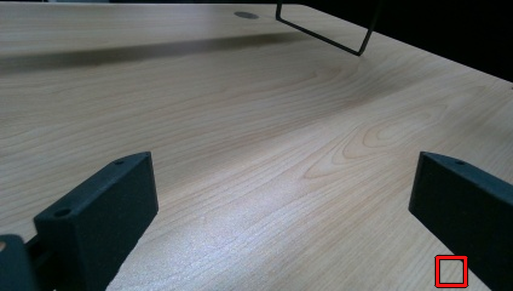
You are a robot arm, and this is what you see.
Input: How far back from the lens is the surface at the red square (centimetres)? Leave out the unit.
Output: 12.1
